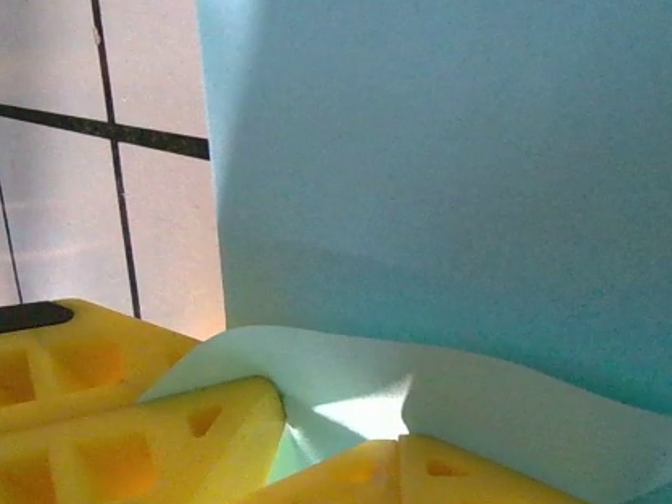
(1) How far does the sheet @ (545, 136) lie from the point of view of this shot (metres)?
Solution: ~0.066 m
(2) depth of the spot at (476, 359)
I need it in metres.
Solution: ~0.079 m
(3) Estimate the camera's range to the spot at (630, 81). I need it in metres.
Solution: ~0.058 m
(4) Where along the depth axis is the spot at (493, 160), counting from the camera (metres)?
Solution: ~0.072 m
